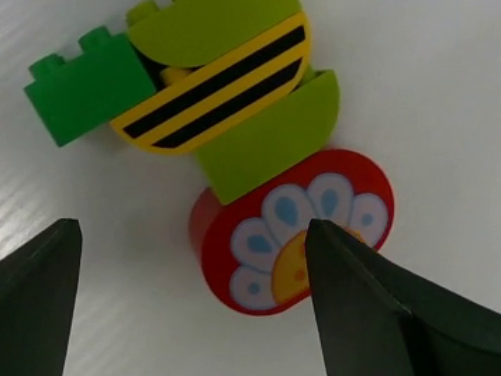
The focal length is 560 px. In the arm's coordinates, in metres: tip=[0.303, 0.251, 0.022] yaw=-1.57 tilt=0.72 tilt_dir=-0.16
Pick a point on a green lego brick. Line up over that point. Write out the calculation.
Green lego brick: pixel (76, 95)
Where the gripper would land: (173, 203)
Gap right in the picture ≈ -0.030 m
Gap up in the picture ≈ 0.038 m
Picture right, in the arm's axes = (cos(yaw), sin(yaw)) = (cos(-1.57), sin(-1.57)) = (0.001, -1.000)
Picture up, in the arm's axes = (-sin(yaw), cos(yaw)) = (1.000, 0.001)
Move = gap right × picture right + gap up × picture up = -0.030 × (0.001, -1.000) + 0.038 × (1.000, 0.001) = (0.038, 0.030) m
Goal = tip + move = (0.303, 0.251) + (0.038, 0.030) = (0.341, 0.281) m
Distance to move = √(0.038² + 0.030²) = 0.048 m
Lined up already (within 0.02 m)? 0.048 ≥ 0.02, so no
